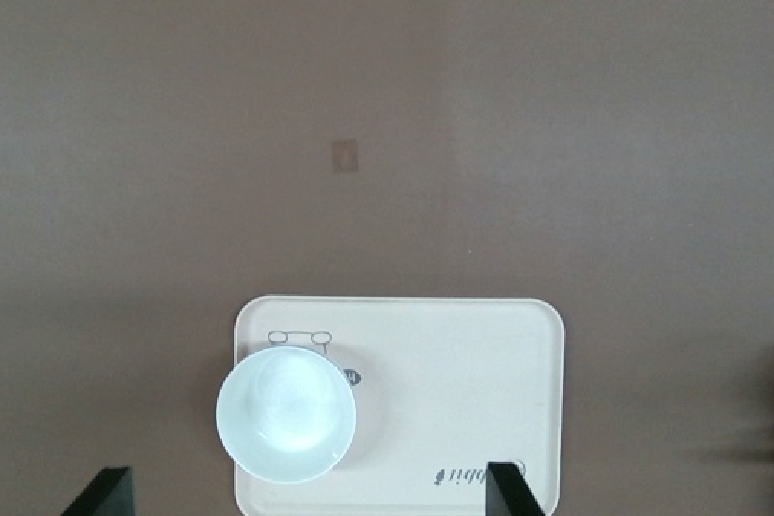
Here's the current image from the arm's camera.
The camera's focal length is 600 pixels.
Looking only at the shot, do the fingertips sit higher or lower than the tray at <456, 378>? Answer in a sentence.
The fingertips are lower in the shot.
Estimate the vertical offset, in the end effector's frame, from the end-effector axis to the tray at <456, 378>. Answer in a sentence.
In gripper coordinates, the vertical correction needed to align with the tray at <456, 378> is 9.1 centimeters down.
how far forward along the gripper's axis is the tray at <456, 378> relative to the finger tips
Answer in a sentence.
Depth-wise, along the approach, the tray at <456, 378> lies in front of the fingers by 38.5 centimeters.
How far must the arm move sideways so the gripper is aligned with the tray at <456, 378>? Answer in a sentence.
For the fingers to line up with the tray at <456, 378>, the hand should shift 10.9 centimeters to the right.
